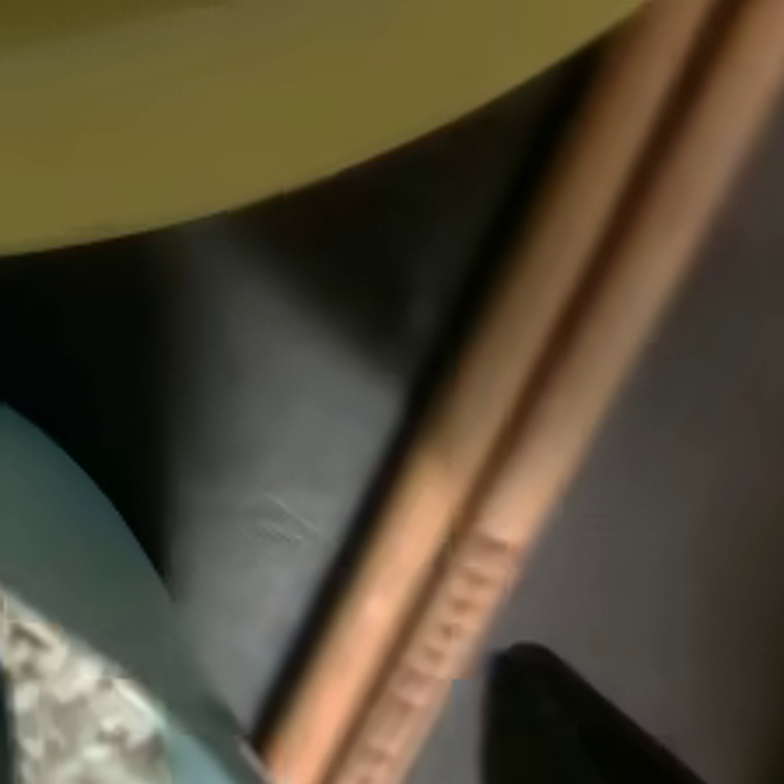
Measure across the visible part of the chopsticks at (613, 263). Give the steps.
True span ~ 1.8 cm
Edges: (518, 211), (671, 296)
Span in pixels = sqrt((671 - 518)**2 + (296 - 211)**2) = 175 px
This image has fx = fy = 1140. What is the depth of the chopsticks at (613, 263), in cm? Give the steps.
Distance from the camera = focal length * true span / span in pixels = 1140 * 1.8 / 175 = 11.7 cm
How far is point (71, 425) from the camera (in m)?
0.114
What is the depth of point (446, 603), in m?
0.121
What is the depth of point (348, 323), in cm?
11.4
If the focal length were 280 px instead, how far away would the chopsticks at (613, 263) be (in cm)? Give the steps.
Distance from the camera = focal length * true span / span in pixels = 280 * 1.8 / 175 = 2.9 cm
